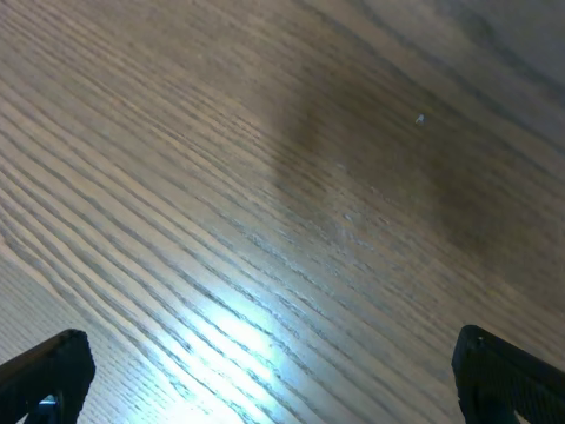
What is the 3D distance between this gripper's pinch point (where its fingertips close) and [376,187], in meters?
0.112

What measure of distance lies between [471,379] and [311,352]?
0.362ft

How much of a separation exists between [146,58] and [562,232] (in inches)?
8.49

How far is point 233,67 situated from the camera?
0.190 m

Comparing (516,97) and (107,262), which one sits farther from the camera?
(107,262)

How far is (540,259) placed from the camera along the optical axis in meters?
0.176

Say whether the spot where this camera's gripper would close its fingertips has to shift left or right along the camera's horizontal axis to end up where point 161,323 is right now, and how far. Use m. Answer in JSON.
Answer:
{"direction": "left", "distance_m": 0.058}

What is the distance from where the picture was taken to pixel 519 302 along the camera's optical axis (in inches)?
7.01

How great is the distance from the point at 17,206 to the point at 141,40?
0.382ft

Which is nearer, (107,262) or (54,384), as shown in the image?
(54,384)

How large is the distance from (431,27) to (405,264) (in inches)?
4.34

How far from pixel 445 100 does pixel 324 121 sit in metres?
0.056

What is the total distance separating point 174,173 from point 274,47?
0.080m

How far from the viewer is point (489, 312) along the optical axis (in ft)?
0.590

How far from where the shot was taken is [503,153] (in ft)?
0.580

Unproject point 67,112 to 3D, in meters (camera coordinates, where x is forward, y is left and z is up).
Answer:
(0.202, 0.117, 0.054)

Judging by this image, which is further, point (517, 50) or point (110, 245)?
point (110, 245)

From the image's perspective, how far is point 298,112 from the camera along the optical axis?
7.37 inches

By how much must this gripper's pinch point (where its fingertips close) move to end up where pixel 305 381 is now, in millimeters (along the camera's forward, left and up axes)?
(96, -17, -50)

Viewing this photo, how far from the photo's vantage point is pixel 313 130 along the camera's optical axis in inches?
7.34

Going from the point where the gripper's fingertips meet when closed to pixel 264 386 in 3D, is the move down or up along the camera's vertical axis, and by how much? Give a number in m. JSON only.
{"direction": "down", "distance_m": 0.055}

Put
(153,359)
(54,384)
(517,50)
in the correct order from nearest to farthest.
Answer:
1. (54,384)
2. (517,50)
3. (153,359)

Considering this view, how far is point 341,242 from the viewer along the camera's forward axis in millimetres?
187

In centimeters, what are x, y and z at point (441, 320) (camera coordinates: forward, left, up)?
(18.2, -7.5, -5.1)

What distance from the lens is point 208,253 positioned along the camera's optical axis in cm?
19.5

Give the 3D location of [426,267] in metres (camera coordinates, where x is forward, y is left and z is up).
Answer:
(0.182, -0.067, -0.026)

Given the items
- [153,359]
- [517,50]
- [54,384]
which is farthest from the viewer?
[153,359]
